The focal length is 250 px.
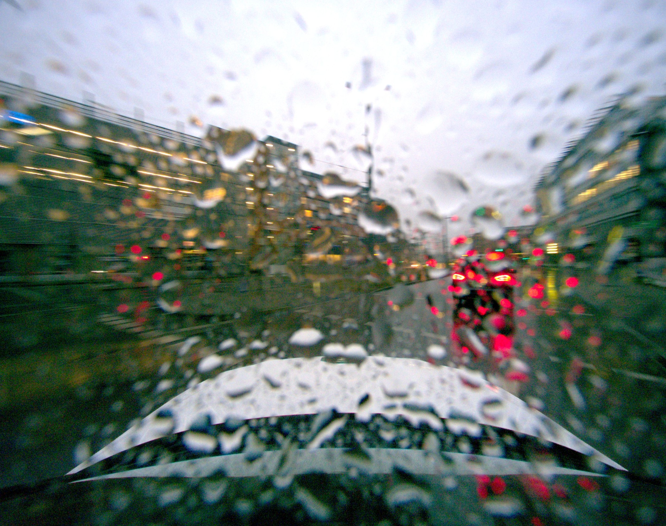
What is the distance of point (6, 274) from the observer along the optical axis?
96.6 feet

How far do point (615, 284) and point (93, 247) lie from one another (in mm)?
53060

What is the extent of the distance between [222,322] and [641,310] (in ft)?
40.2

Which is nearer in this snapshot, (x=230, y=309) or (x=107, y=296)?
(x=230, y=309)

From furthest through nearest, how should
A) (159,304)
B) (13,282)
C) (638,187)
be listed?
1. (638,187)
2. (13,282)
3. (159,304)

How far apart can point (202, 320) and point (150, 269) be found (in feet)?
138

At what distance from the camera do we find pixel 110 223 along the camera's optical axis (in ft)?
115

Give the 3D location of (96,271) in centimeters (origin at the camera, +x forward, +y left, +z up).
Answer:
(3432, 3327, -132)

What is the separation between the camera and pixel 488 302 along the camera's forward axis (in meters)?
7.73

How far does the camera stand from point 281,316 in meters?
7.91

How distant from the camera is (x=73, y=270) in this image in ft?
108

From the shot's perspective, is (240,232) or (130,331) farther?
(240,232)

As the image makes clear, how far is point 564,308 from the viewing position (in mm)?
8190

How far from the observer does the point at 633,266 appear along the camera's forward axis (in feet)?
48.8

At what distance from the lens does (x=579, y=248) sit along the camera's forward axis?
5054 centimetres

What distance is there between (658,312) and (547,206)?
197 feet

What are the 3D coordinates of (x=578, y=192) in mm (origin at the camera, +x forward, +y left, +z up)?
(49705, -47980, 13541)

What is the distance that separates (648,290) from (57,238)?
176 ft

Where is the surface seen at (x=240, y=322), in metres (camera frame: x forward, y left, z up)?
(7.65, 2.97, -1.85)

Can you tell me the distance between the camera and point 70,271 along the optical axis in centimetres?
3284

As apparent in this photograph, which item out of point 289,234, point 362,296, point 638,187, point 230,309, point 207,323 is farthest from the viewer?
point 638,187

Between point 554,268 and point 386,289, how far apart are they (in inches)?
2312

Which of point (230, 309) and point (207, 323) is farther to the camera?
point (230, 309)
